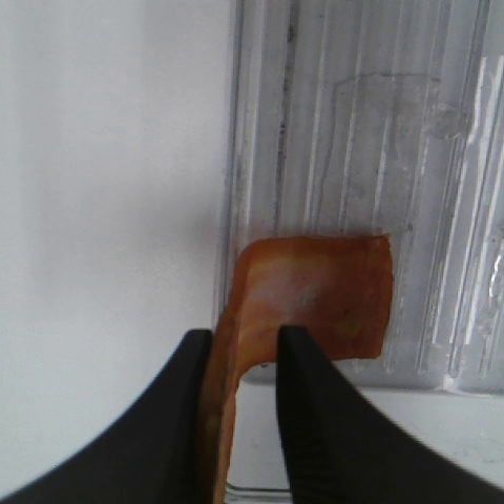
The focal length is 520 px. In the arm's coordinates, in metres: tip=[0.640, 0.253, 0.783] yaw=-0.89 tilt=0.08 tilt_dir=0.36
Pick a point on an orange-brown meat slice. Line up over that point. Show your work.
Orange-brown meat slice: at (313, 293)
Going straight down, the gripper lands at: (236, 286)
Offset right in the image ≈ 0.025 m
Offset up in the image ≈ -0.004 m
Image right, in the arm's axes = (cos(yaw), sin(yaw)) = (cos(-0.89), sin(-0.89)) = (0.629, -0.777)
Image up, in the arm's axes = (-sin(yaw), cos(yaw)) = (0.777, 0.629)
Move = offset right × image right + offset up × image up = 0.025 × (0.629, -0.777) + (-0.004) × (0.777, 0.629) = (0.013, -0.022) m
Goal = tip + move = (0.640, 0.253) + (0.013, -0.022) = (0.653, 0.231) m
Distance to move = √(0.013² + (-0.022)²) = 0.026 m
Lined up already (within 0.02 m)? 0.026 ≥ 0.02, so no
